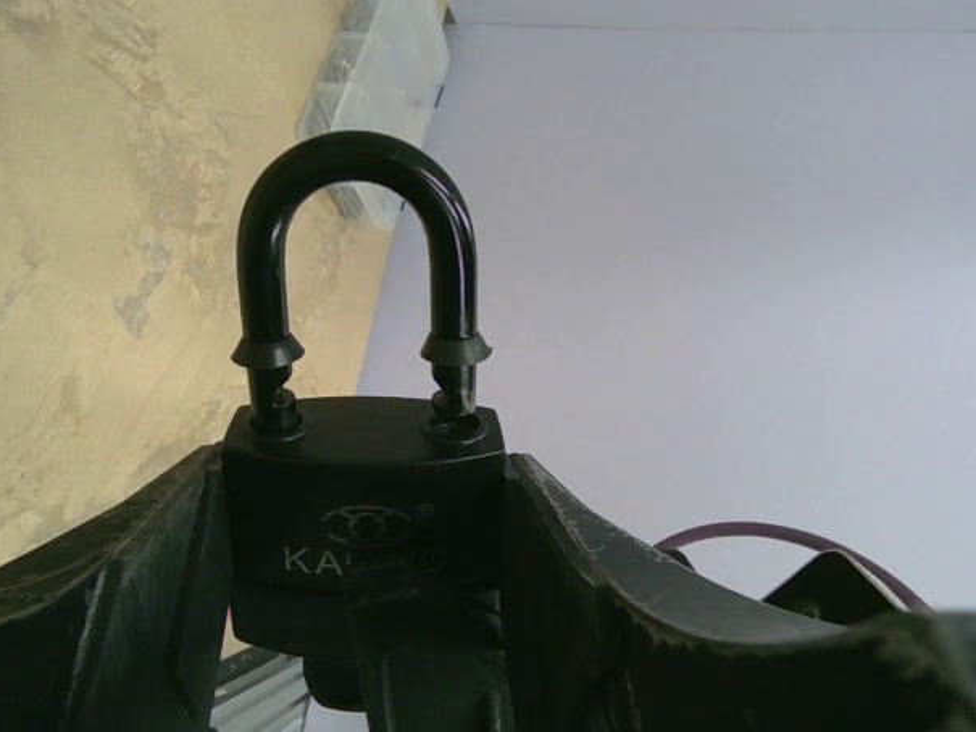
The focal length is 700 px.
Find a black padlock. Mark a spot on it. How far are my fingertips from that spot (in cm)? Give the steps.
Where the fingertips would meet: pixel (368, 465), depth ≈ 14.8 cm
Black padlock: pixel (363, 474), depth ≈ 12.1 cm
Forward = object depth - fingertip depth = 12.1 - 14.8 = -2.7 cm
Right of the fingertips ≈ 0.1 cm
Down from the fingertips ≈ -0.3 cm
Straight-line distance = √(forward² + right² + down²) = √((-2.7)² + 0.1² + (-0.3)²) = 2.7 cm
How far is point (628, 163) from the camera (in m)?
0.737
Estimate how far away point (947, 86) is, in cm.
66.1
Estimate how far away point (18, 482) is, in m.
0.342
